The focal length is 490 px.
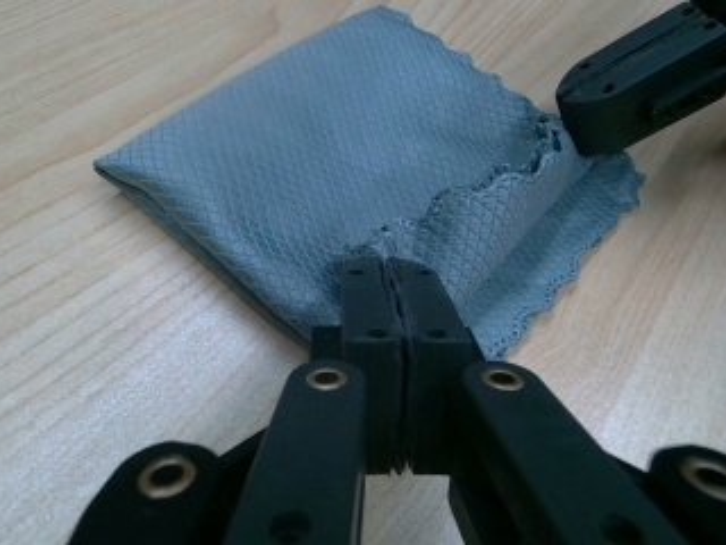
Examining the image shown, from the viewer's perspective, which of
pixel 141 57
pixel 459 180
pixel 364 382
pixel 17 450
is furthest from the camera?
pixel 141 57

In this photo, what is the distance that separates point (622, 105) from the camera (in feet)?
0.451

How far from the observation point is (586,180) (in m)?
0.160

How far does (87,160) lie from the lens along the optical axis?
14.1 cm

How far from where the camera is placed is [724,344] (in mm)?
140

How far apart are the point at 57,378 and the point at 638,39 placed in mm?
175

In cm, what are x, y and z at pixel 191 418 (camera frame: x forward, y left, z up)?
(10.7, 3.8, -3.2)

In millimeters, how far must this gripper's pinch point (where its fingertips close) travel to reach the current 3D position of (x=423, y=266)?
18

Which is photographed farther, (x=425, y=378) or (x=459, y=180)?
(x=459, y=180)

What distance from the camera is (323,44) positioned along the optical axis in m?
0.165

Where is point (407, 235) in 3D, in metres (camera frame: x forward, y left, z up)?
(0.107, -0.009, 0.008)

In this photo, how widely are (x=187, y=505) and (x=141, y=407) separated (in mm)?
61

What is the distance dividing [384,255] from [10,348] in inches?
3.47

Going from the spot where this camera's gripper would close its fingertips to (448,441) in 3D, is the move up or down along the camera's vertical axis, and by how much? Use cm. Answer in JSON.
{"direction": "down", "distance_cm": 1.8}

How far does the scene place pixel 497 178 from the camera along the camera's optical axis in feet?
0.383

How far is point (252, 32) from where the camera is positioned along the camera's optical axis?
0.186m

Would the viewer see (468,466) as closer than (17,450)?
Yes

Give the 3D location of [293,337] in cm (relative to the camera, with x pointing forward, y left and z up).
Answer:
(10.9, 1.6, -1.4)

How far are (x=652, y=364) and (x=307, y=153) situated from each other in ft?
0.348

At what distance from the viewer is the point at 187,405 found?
0.108 meters

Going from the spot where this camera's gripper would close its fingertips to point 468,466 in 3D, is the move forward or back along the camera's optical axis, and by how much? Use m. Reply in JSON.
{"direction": "back", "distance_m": 0.043}

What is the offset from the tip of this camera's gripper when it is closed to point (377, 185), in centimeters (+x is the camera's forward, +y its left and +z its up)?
(1.7, 0.0, 3.1)

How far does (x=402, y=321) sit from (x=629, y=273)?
3.82 inches

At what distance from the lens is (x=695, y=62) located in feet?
0.428

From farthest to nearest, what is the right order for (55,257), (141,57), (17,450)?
(141,57) → (55,257) → (17,450)

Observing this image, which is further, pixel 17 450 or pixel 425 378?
pixel 17 450

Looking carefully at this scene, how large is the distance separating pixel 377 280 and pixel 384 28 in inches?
4.78
